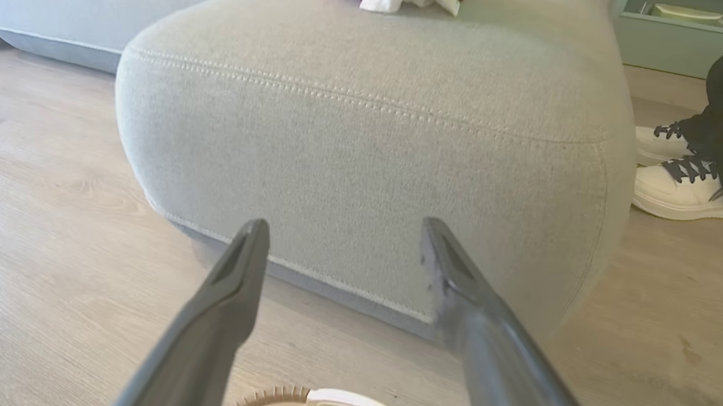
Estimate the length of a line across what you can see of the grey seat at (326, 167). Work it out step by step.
Actual size ≈ 55.3 cm
Opposite edges: (144, 193), (634, 125)
Size in pixels = √((634 - 144)² + (193 - 125)²) = 495 px
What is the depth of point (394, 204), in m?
0.342
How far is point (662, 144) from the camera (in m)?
0.824
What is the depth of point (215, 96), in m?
0.383
